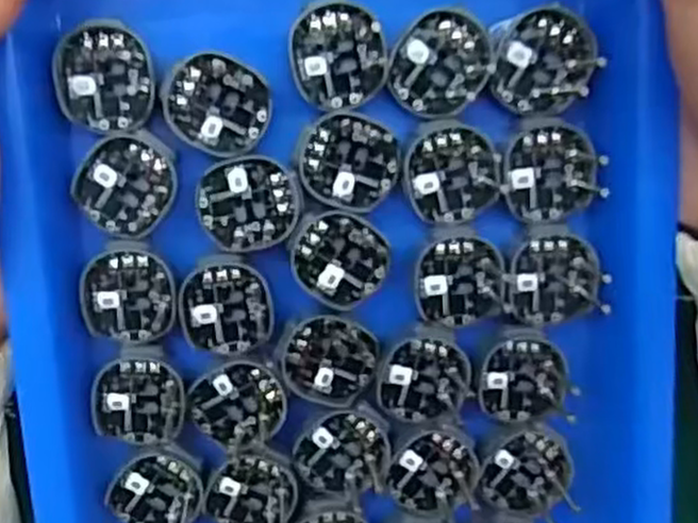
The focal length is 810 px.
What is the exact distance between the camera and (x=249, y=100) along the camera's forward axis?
214 mm

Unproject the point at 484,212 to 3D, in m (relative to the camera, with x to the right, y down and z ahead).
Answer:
(0.037, -0.014, 0.225)

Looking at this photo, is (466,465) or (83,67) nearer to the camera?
(83,67)

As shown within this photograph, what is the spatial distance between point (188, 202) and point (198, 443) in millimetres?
69

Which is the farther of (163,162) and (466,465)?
(466,465)

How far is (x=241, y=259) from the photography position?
0.221 metres

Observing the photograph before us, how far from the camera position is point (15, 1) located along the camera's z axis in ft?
0.587

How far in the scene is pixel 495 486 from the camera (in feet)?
0.788

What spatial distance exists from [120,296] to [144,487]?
0.056 m

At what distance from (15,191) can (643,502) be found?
0.623 ft

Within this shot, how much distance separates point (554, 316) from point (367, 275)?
0.055m

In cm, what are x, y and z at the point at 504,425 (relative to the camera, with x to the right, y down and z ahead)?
(4.6, 4.8, 23.8)

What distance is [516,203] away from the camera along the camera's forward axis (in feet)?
0.742

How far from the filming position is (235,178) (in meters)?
0.217

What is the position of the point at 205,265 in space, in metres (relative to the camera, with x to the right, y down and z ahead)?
(-0.039, 0.001, 0.219)

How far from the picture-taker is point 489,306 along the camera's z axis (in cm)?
23.0

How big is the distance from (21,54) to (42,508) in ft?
0.389

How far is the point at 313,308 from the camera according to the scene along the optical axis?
0.224 meters

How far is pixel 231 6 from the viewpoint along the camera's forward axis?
21.9 centimetres
